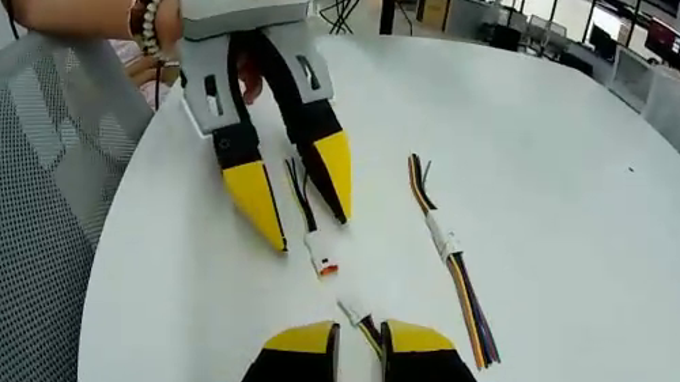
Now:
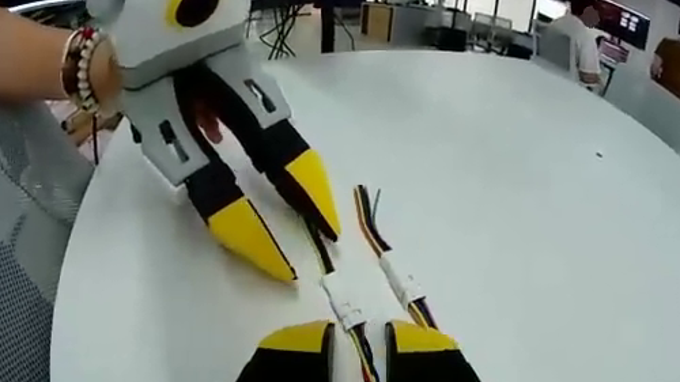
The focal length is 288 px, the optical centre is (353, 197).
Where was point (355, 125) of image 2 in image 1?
[411, 103]
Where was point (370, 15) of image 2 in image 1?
[427, 3]
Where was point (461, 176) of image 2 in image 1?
[503, 161]
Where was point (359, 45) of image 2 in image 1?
[416, 31]
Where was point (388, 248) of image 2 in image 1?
[434, 207]
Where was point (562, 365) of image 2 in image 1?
[570, 339]
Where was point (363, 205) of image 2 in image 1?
[416, 171]
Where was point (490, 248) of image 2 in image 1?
[520, 225]
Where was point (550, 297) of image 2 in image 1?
[567, 278]
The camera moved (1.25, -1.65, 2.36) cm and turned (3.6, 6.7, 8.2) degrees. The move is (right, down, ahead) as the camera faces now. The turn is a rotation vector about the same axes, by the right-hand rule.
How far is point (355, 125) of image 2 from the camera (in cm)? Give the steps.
Same point in image 1: (411, 103)
Lens distortion: small
Without the rotation = (411, 103) rotated by (-3.6, -6.7, -8.2) degrees = (364, 119)
Disparity in x = 364 − 355 = 9 px, too small to triangulate
Depth ≈ 29.0 cm
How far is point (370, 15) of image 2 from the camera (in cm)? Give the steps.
Same point in image 1: (427, 3)
Lens distortion: too large to triangulate
Depth ≈ 448.9 cm
